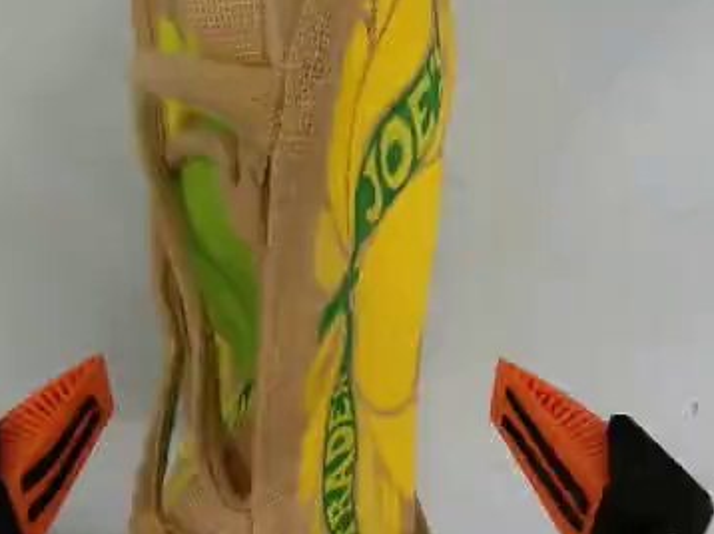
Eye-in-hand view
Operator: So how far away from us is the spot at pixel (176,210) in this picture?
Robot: It's 33.3 centimeters away.
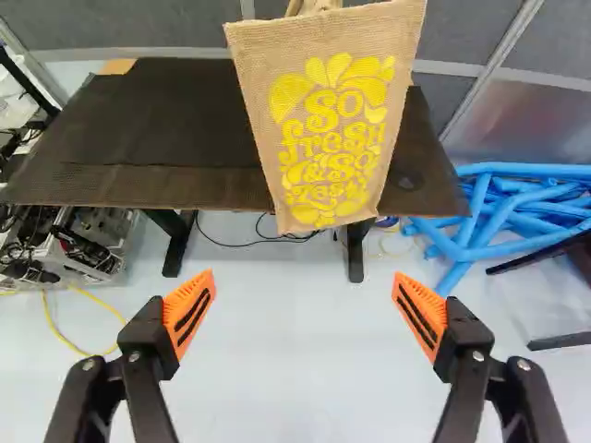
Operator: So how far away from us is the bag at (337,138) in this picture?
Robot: It's 32.3 centimeters away.
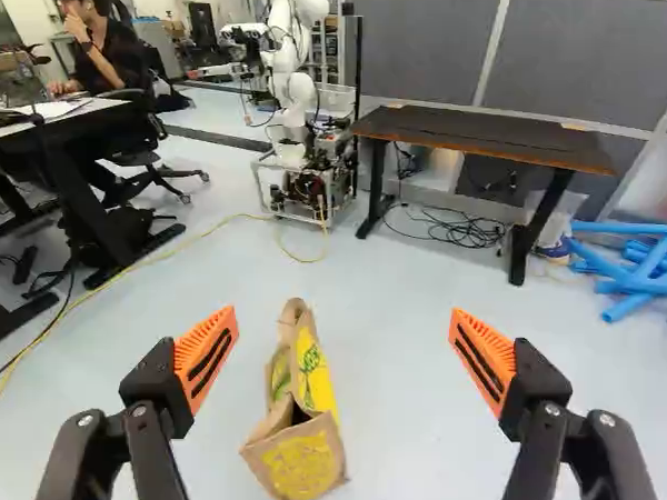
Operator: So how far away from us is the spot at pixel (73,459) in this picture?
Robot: It's 8.7 centimeters away.
